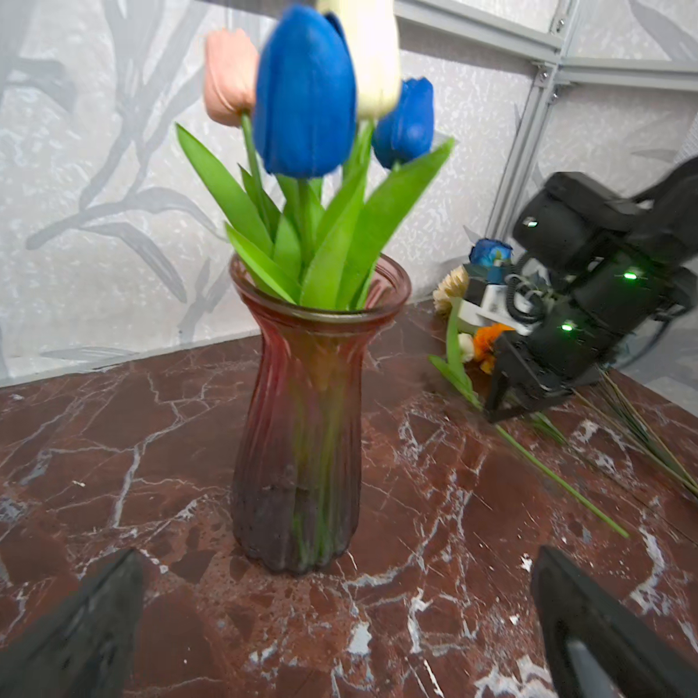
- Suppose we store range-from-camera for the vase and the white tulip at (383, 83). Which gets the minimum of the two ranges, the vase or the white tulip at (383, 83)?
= the white tulip
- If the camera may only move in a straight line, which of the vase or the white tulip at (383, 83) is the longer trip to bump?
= the vase
